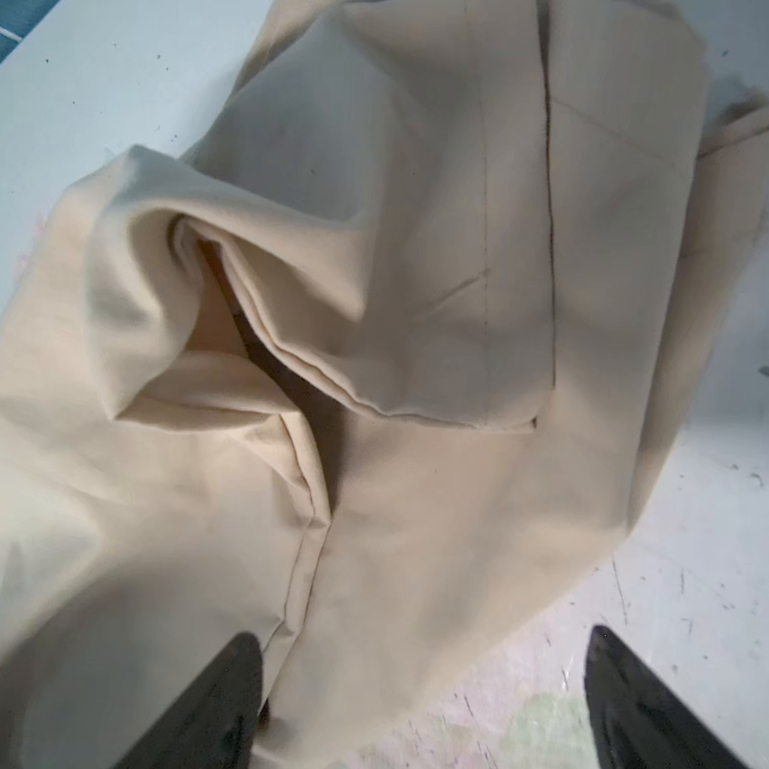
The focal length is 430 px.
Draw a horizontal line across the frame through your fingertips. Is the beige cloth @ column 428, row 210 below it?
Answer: no
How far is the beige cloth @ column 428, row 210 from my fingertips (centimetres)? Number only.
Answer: 11.4
